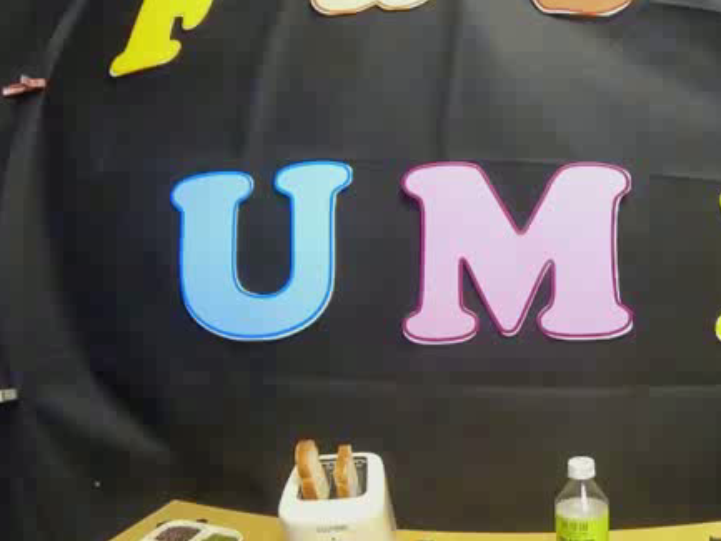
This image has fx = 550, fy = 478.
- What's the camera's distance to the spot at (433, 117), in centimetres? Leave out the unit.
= 83.3
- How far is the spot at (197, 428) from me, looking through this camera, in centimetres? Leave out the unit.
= 90.6
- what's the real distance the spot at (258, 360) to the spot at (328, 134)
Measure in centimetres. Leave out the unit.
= 42.1
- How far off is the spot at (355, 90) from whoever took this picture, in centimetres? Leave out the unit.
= 87.0
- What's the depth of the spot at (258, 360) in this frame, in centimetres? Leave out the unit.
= 87.4
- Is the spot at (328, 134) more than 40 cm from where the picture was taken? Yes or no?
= Yes.
